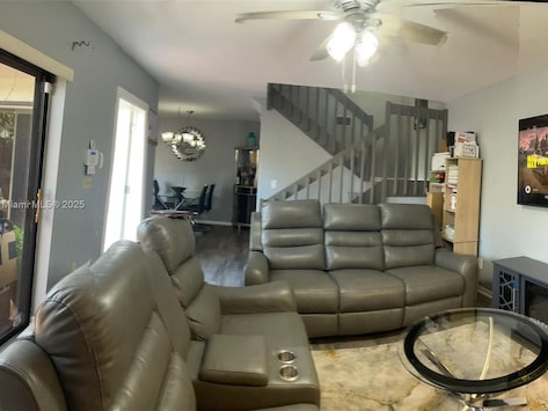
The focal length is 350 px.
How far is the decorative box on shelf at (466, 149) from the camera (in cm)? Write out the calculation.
Opposite edges: (453, 149), (479, 149)
Real size: about 28.2 cm
Size in pixels = 479 - 453 = 26 px
Depth = focal length * real size / size in pixels = 350 * 28.2 / 26 = 379.6 cm
